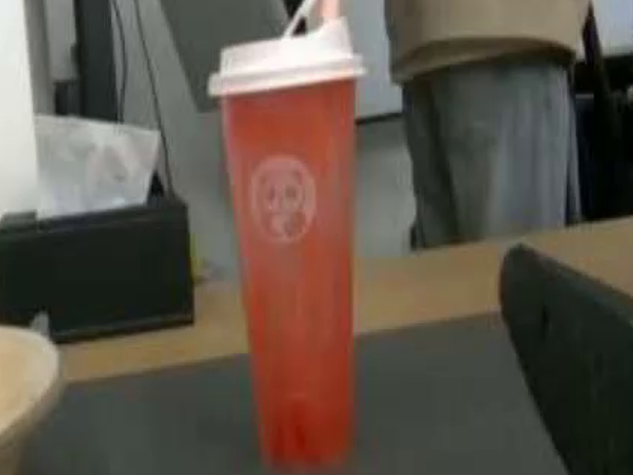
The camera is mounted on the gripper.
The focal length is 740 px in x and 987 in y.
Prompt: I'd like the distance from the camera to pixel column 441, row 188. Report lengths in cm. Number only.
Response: 149.3

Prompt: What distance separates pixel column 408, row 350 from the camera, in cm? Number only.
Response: 60.9

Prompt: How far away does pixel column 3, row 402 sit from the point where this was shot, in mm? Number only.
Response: 416

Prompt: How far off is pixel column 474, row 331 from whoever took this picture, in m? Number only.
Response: 0.638

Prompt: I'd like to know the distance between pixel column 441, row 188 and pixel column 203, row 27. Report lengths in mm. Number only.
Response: 832

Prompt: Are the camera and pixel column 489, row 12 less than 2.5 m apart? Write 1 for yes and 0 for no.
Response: 1

